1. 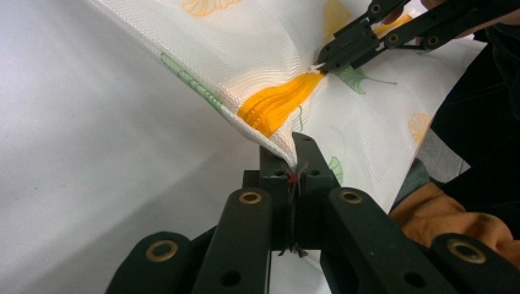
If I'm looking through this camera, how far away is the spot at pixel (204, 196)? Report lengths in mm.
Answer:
about 139 millimeters
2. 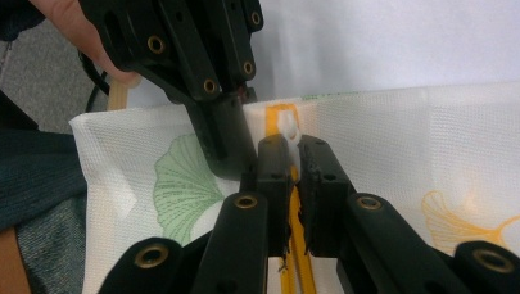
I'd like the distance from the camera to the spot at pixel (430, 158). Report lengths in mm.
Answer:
about 143 millimeters
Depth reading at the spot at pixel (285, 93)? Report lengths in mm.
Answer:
about 170 millimeters
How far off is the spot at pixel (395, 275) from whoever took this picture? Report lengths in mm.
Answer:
about 47 millimeters
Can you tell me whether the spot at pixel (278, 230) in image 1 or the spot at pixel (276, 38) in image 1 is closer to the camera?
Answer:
the spot at pixel (278, 230) in image 1
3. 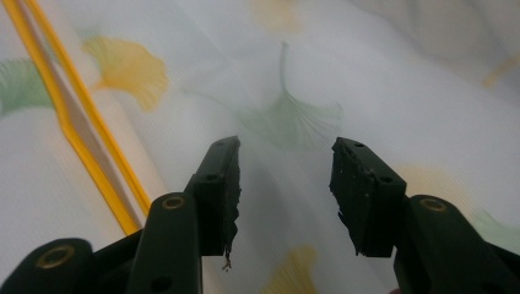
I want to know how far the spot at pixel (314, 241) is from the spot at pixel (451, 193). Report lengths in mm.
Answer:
about 84 millimeters
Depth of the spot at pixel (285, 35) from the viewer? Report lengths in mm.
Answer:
about 171 millimeters
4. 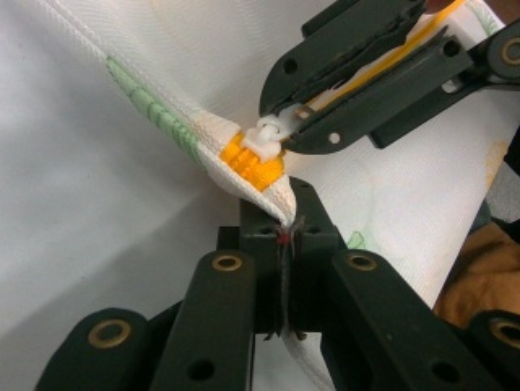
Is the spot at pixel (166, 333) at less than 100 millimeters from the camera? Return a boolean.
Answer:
true
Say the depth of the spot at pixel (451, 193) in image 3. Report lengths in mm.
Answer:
about 149 millimeters
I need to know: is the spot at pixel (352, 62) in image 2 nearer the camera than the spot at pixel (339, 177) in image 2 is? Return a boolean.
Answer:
false
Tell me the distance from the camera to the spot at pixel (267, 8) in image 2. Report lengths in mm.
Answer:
about 189 millimeters
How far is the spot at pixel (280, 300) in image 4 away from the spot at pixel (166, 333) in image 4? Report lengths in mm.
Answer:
about 29 millimeters
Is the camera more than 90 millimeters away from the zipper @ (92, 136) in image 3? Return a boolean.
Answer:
true
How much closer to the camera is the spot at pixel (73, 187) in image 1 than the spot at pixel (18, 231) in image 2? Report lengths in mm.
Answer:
79 millimeters
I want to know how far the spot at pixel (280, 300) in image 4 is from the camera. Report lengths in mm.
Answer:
about 84 millimeters
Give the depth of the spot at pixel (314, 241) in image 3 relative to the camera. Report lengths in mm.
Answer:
about 135 millimeters
